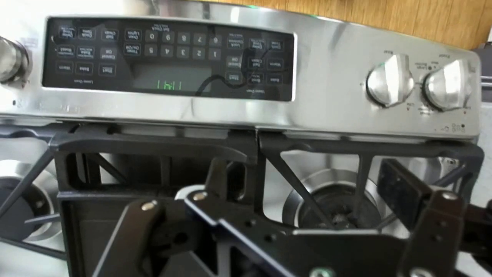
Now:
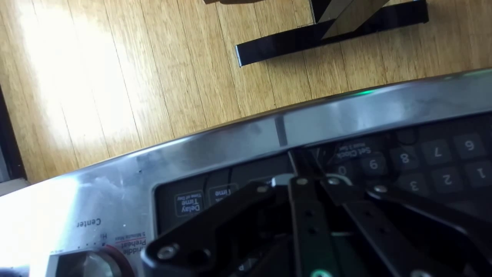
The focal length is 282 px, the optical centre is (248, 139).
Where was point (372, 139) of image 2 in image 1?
[172, 25]
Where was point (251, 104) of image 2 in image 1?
hidden
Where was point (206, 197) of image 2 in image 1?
[76, 31]
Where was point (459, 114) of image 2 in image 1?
[216, 23]
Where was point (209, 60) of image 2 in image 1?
out of view
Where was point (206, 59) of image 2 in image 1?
out of view
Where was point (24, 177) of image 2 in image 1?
out of view
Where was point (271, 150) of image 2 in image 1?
[117, 15]
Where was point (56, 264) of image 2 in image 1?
out of view
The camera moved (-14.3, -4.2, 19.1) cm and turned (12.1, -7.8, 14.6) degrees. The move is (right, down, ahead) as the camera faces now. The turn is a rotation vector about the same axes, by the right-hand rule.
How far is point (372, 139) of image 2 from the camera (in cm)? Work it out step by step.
Match in image 1: (172, 25)
Lens distortion: small
With the camera's turn undone = (172, 25) rotated by (-12.1, 7.8, -14.6) degrees = (198, 107)
Disparity in x = 198 − 372 = -174 px
Pixels from centre = 198 − 248 = -50 px
Depth = (focal length × move right − pixels from centre × move ahead) ÷ disparity = (282 × (-14.3) − (-50) × 19.1) ÷ (-174) = (-4032.6 − (-955)) ÷ (-174) = -3077.6 ÷ (-174) = 17.7 cm
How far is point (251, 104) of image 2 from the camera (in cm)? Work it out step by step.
Match in image 1: hidden, so can't triangulate
Depth ≈ 106.9 cm
